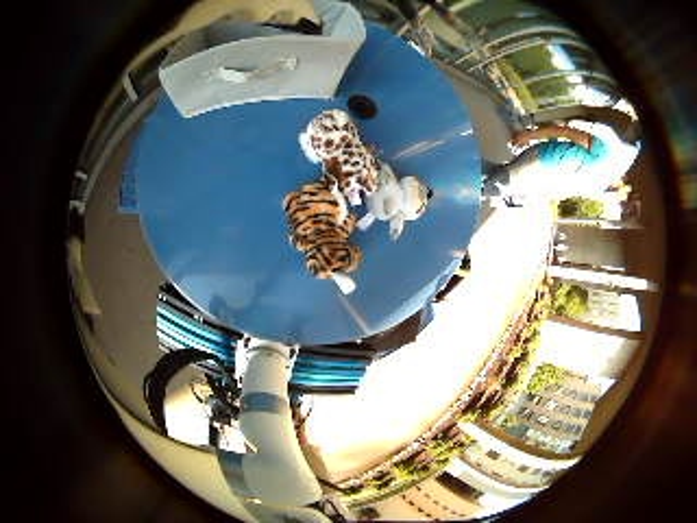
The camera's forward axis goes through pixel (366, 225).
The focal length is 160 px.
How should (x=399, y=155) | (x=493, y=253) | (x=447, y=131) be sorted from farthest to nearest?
(x=493, y=253) → (x=447, y=131) → (x=399, y=155)

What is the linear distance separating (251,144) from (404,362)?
2552mm

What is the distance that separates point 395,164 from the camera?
357 mm

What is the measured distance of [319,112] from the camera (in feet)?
0.89

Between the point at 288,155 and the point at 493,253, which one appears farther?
the point at 493,253

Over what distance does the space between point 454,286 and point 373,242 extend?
1283mm

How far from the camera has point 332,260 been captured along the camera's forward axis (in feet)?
0.70

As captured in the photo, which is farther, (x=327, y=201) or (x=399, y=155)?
(x=399, y=155)

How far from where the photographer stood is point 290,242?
0.904ft

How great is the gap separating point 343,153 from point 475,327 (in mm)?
3842

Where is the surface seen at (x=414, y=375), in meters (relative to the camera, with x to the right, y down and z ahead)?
(0.783, 2.014, 2.001)

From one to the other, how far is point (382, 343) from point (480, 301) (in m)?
2.92

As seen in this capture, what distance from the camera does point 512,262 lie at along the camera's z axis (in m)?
3.17

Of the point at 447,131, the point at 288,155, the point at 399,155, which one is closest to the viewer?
the point at 288,155

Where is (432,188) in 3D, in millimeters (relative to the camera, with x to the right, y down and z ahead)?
(187, -148, 413)

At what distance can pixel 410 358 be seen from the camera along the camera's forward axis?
193.5cm

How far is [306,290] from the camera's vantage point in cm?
29.3

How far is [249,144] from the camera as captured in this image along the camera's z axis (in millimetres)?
227

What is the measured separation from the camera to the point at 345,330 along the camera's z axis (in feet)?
1.10

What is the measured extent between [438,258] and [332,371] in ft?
1.43

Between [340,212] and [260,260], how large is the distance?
164 mm

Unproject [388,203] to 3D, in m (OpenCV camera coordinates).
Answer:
(0.045, -0.070, 0.287)

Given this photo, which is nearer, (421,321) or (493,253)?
(421,321)
